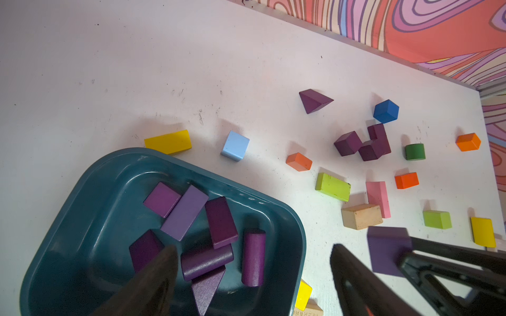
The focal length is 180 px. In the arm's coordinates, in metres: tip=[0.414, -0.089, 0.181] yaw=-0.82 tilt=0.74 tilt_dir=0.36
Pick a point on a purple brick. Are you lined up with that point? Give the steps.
Purple brick: at (388, 250)
Spot straight below the gripper: (217, 220)
Error right in the image: about 0.123 m
Error up in the image: about -0.012 m
Image right, in the arm's axes = (cos(yaw), sin(yaw)) = (cos(-0.82), sin(-0.82)) = (0.682, -0.731)
Image up, in the arm's axes = (-sin(yaw), cos(yaw)) = (0.731, 0.682)
Move = error right * image right + error up * image up = 0.123 * (0.682, -0.731) + (-0.012) * (0.731, 0.682) = (0.075, -0.098) m
New position = tip + move = (0.414, -0.089) + (0.075, -0.098) = (0.489, -0.187) m
Distance to move = sqrt(0.075^2 + (-0.098)^2) = 0.123 m
Lined up (within 0.02 m)? 0.123 >= 0.02, so no
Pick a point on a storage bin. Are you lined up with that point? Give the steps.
Storage bin: at (298, 235)
Spot straight below the gripper: (217, 220)
Error right in the image: about 0.096 m
Error up in the image: about -0.016 m
Image right, in the arm's axes = (cos(yaw), sin(yaw)) = (cos(-0.82), sin(-0.82)) = (0.682, -0.731)
Image up, in the arm's axes = (-sin(yaw), cos(yaw)) = (0.731, 0.682)
Move = error right * image right + error up * image up = 0.096 * (0.682, -0.731) + (-0.016) * (0.731, 0.682) = (0.054, -0.081) m
New position = tip + move = (0.414, -0.089) + (0.054, -0.081) = (0.468, -0.170) m
Distance to move = sqrt(0.054^2 + (-0.081)^2) = 0.097 m
Lined up (within 0.02 m)? 0.097 >= 0.02, so no
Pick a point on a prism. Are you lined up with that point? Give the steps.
Prism: at (314, 99)
Spot straight below the gripper: (217, 220)
Error right in the image: about 0.155 m
Error up in the image: about 0.179 m
Image right, in the arm's axes = (cos(yaw), sin(yaw)) = (cos(-0.82), sin(-0.82)) = (0.682, -0.731)
Image up, in the arm's axes = (-sin(yaw), cos(yaw)) = (0.731, 0.682)
Move = error right * image right + error up * image up = 0.155 * (0.682, -0.731) + 0.179 * (0.731, 0.682) = (0.237, 0.009) m
New position = tip + move = (0.414, -0.089) + (0.237, 0.009) = (0.651, -0.080) m
Distance to move = sqrt(0.237^2 + 0.009^2) = 0.237 m
Lined up (within 0.02 m)? 0.237 >= 0.02, so no
